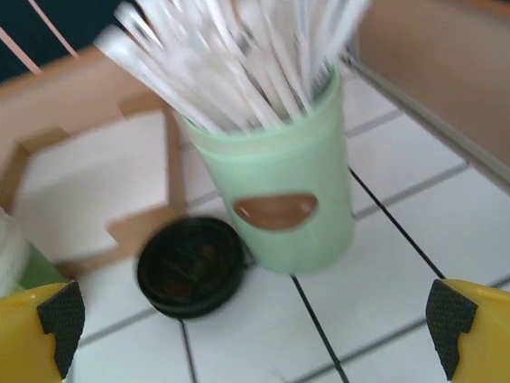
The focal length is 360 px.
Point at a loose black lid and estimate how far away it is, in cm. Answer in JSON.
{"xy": [191, 266], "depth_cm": 30.6}
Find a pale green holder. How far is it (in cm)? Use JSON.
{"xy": [274, 193], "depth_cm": 22.7}
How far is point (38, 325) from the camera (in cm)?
7.6
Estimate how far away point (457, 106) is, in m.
0.39
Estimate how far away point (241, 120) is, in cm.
18.7
